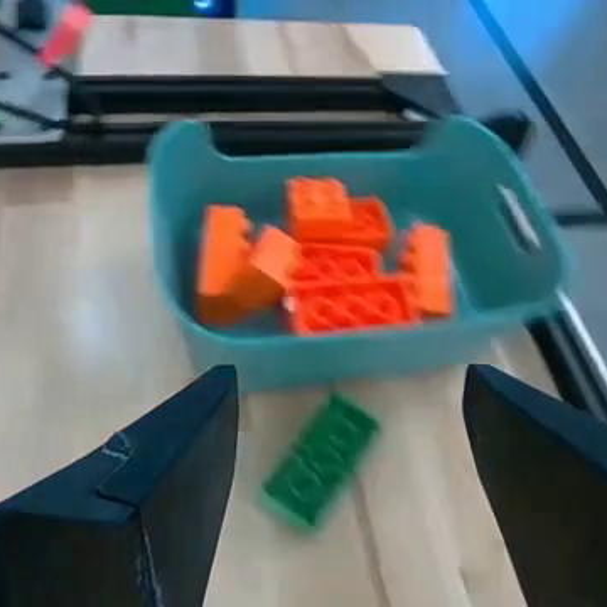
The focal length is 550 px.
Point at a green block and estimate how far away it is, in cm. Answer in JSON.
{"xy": [319, 459], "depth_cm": 26.3}
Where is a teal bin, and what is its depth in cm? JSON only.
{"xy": [516, 236], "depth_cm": 31.7}
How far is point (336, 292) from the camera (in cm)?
29.1
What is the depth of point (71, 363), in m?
0.292
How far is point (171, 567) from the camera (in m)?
0.067
